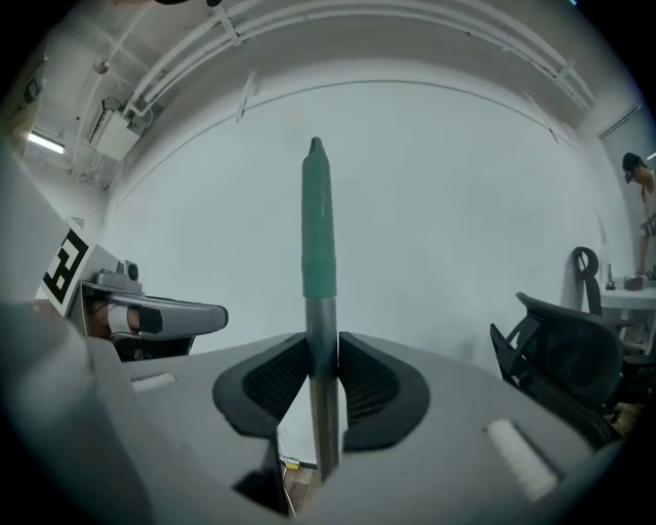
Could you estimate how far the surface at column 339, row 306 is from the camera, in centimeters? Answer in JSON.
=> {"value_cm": 52.5}
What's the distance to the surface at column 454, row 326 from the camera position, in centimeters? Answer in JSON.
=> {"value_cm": 44.6}
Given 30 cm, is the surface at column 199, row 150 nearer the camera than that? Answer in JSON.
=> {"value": false}
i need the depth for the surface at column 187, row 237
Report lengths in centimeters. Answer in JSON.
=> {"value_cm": 65.5}
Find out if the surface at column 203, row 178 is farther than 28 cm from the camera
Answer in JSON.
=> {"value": true}
